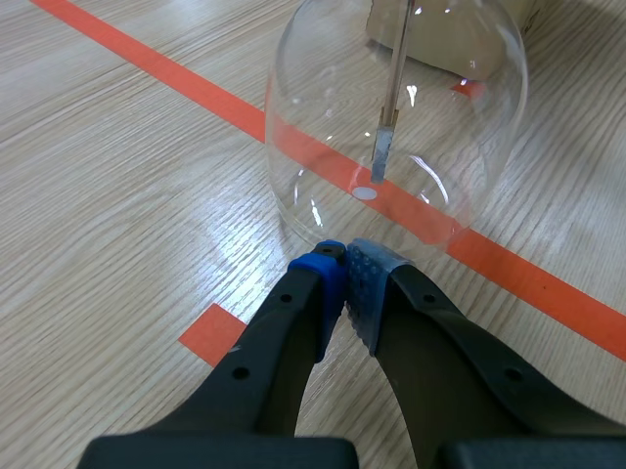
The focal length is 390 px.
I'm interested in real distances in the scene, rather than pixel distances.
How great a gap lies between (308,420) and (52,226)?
142mm

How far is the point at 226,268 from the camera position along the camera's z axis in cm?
16.3

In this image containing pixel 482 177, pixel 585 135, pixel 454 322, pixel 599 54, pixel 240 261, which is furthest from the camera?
pixel 599 54

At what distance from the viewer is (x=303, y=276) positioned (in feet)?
0.42

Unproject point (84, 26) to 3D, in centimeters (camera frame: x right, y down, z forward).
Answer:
(-16.7, -15.6, 27.4)

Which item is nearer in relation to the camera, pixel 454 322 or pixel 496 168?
pixel 454 322

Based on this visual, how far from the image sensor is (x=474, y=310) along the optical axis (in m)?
0.15

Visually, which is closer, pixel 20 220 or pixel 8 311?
pixel 8 311

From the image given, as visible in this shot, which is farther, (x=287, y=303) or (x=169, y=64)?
(x=169, y=64)

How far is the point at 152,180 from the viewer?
0.625ft

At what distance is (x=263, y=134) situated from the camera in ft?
0.70

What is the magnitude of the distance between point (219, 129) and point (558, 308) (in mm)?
186

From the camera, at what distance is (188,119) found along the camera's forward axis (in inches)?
8.55

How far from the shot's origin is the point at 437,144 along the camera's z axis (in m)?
0.21

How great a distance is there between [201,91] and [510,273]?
19.8 cm

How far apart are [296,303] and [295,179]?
0.308 feet

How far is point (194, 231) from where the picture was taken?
0.569ft

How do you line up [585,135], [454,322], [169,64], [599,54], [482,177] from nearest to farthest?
[454,322] → [482,177] → [585,135] → [169,64] → [599,54]

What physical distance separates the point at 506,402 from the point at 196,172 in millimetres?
168

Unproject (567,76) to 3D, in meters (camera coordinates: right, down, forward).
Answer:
(0.168, -0.111, 0.254)

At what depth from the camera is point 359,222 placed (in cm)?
17.7

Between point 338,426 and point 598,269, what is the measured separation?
13.2cm

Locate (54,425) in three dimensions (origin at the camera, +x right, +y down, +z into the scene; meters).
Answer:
(-0.088, 0.062, 0.128)
